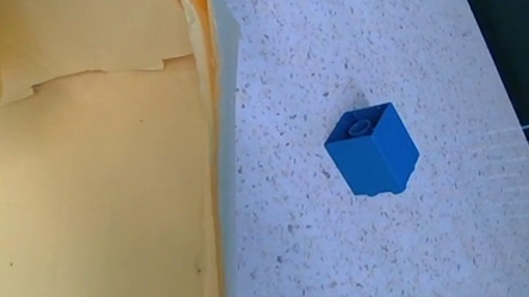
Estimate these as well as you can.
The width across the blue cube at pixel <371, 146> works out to 1.6 inches.
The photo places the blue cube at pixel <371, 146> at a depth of 11.4 inches.
